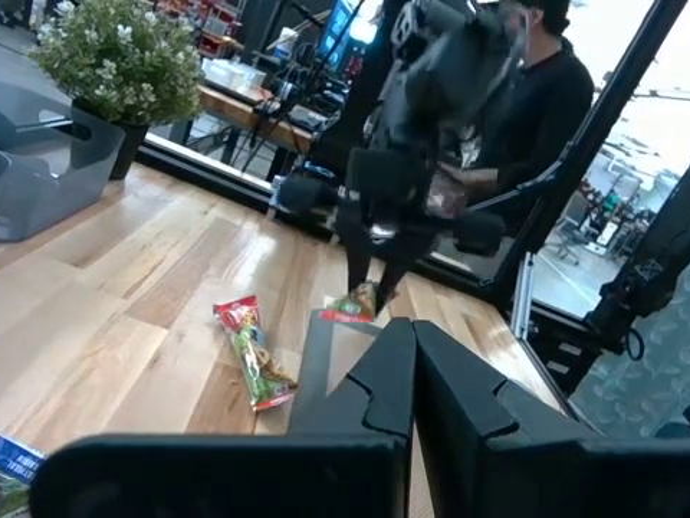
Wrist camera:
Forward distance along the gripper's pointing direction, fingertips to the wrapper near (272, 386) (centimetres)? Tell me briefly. Estimated 20.3 cm.
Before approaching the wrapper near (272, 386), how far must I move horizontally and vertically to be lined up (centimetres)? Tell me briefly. Approximately 9.0 cm to the left and 15.3 cm down.
